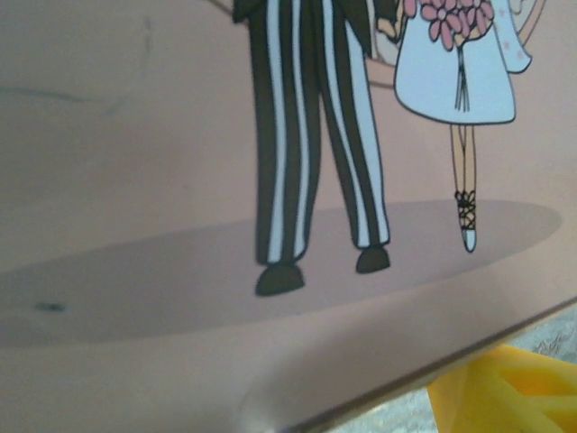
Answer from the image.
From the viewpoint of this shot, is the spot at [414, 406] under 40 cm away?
Yep.
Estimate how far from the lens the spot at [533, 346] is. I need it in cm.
24.4 cm.
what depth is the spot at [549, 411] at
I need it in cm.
5.7 cm.
